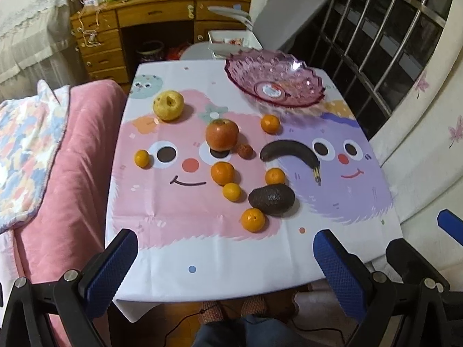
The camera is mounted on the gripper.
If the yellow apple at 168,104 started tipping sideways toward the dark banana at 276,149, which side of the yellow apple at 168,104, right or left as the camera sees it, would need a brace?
right

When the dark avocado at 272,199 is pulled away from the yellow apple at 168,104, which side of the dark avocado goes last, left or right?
left

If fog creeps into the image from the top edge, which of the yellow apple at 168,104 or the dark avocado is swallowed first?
the yellow apple

